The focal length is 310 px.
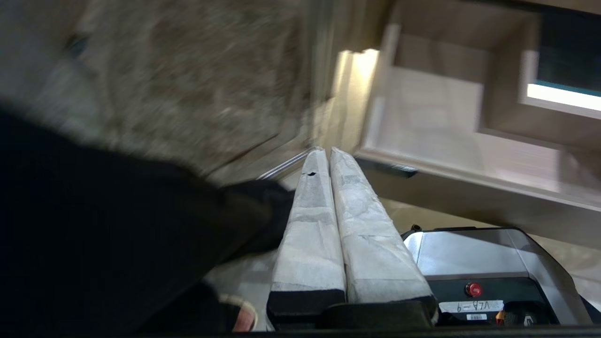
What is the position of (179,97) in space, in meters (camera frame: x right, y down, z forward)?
(-0.335, -0.208, 0.860)

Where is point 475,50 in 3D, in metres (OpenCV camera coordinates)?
(0.373, -0.254, 0.634)

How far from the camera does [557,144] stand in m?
0.59

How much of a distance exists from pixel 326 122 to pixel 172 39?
0.53m

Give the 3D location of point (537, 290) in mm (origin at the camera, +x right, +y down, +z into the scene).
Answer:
(429, 214, 536)

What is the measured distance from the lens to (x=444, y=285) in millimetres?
545

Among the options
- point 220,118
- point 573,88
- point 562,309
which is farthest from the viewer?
point 220,118

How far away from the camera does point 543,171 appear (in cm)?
57.6

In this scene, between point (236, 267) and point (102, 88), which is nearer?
point (236, 267)

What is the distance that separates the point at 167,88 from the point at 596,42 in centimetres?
102.6

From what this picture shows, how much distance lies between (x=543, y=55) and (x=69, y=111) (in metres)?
1.19

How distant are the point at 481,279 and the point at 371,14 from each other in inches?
20.96

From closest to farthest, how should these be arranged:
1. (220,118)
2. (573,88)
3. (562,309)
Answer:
(562,309) → (573,88) → (220,118)

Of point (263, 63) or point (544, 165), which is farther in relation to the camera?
point (263, 63)

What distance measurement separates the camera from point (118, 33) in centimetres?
92.6

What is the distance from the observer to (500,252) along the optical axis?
55.6 cm

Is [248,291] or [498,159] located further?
[248,291]

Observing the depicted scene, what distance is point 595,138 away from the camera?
0.54m

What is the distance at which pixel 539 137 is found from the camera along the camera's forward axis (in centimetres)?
58.4

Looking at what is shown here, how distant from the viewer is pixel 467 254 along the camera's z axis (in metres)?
0.56

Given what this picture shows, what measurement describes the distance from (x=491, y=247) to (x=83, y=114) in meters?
1.05

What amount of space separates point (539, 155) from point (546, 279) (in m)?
0.23

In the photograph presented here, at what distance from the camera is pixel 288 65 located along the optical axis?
0.89m
